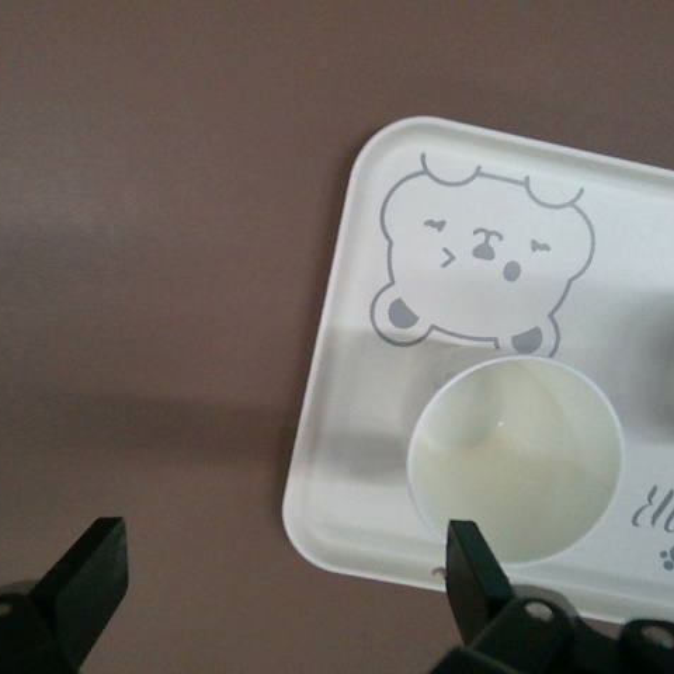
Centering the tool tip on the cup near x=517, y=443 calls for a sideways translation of 0.107 metres to the right.
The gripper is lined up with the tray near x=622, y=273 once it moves 0.156 metres to the right and 0.087 metres up.
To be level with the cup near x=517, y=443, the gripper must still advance 0.104 metres.
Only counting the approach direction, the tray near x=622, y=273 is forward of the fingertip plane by 0.105 metres.
